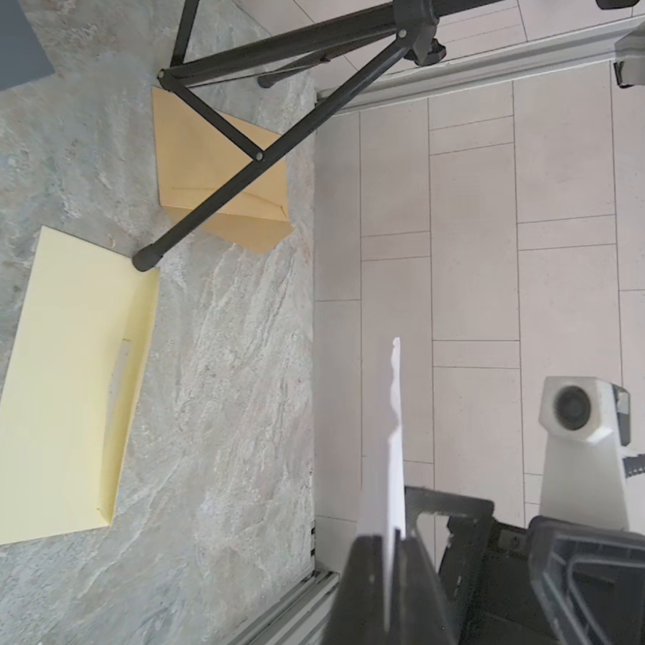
The span of the envelope at (71, 386) from edge to edge is 10.6 cm.
